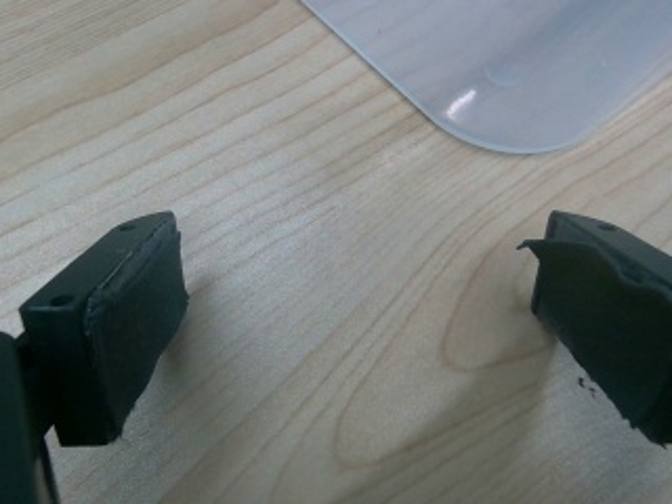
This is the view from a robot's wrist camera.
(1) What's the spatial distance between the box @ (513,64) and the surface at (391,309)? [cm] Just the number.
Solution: 8.5
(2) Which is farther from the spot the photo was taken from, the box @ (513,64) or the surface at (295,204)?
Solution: box @ (513,64)
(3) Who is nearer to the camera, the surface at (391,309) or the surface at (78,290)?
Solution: surface at (78,290)
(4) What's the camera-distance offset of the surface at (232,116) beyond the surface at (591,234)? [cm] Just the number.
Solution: 4.7
